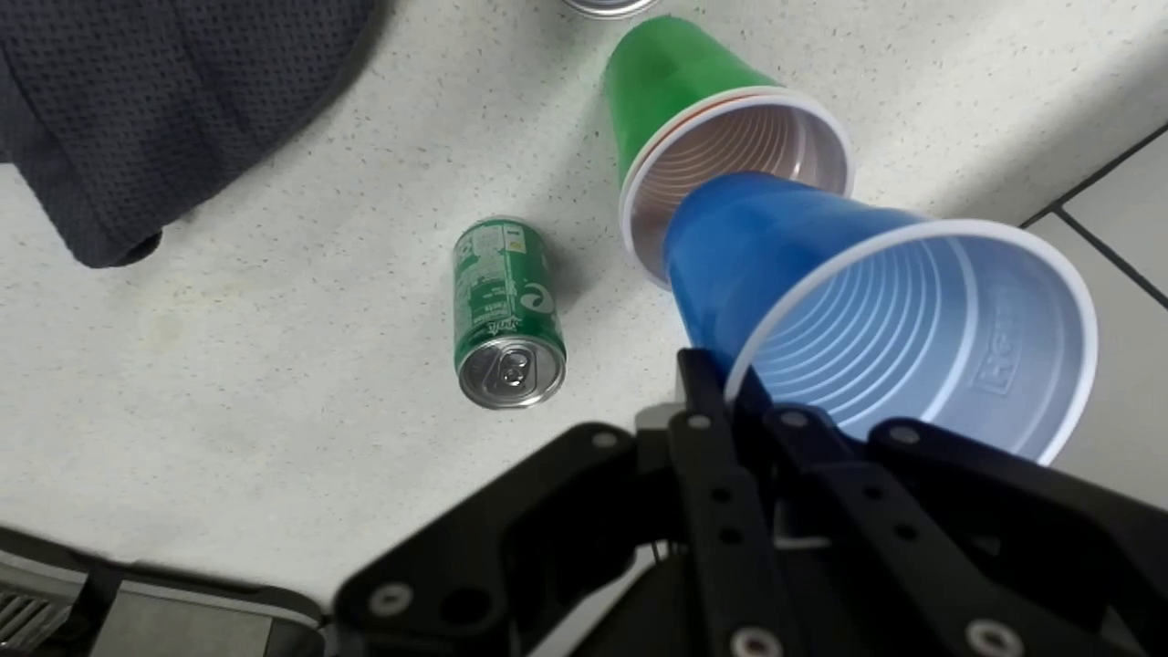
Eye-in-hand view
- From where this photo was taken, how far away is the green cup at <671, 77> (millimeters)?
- I'd estimate 259 mm.
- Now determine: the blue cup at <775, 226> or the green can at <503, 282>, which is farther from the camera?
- That's the green can.
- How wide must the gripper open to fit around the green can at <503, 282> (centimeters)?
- Roughly 5.4 cm.
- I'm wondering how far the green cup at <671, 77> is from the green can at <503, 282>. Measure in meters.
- Straight line: 0.141 m.
